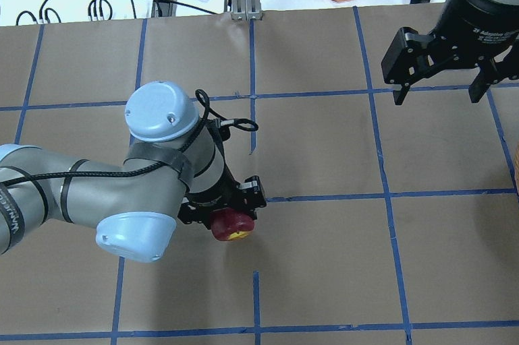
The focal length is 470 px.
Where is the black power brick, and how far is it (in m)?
(165, 3), 1.178 m
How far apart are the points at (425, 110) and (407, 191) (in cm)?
18.8
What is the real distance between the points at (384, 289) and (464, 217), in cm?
20.3
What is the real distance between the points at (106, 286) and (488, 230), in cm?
68.2
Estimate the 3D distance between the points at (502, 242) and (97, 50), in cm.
91.5
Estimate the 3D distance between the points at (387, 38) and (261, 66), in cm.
28.2
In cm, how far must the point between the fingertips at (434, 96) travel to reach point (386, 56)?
10.3
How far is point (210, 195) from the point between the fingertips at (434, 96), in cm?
30.9
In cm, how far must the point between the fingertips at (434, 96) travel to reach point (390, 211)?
32.7
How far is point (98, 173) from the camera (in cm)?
50.8
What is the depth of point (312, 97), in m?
0.977
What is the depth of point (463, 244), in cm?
82.7
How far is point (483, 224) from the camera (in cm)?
84.0
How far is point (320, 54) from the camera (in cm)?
102.0
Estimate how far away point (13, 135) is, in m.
0.980
